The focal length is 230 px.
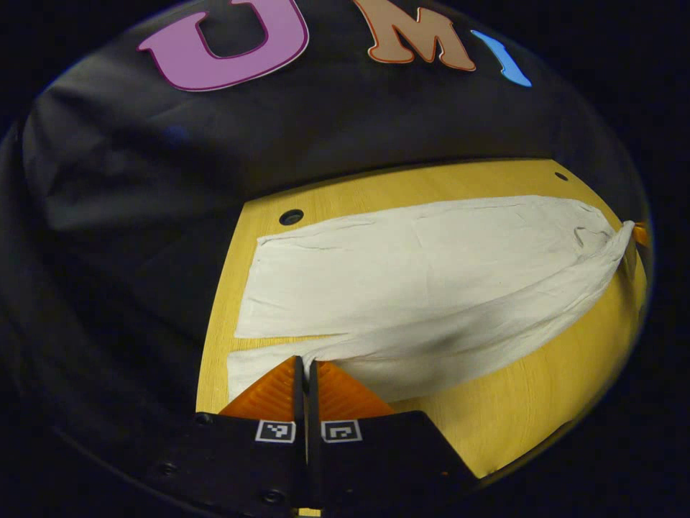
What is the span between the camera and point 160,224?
395 millimetres

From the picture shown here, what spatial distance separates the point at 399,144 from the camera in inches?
15.17

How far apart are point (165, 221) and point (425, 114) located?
59.1 centimetres

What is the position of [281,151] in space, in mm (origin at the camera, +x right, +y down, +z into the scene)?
(-109, -225, 368)

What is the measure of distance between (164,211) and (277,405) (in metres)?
0.508

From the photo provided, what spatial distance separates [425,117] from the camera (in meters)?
0.319

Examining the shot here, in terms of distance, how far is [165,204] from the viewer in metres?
0.370

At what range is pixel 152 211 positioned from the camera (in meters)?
0.361

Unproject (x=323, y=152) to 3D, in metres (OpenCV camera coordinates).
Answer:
(-0.034, -0.225, 0.388)

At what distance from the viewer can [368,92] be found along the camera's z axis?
271 millimetres

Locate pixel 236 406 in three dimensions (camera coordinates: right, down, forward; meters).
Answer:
(-0.046, 0.076, 0.075)

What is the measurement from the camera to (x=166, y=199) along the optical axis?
363 millimetres

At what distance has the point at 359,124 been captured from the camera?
337mm

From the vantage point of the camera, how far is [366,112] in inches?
12.34
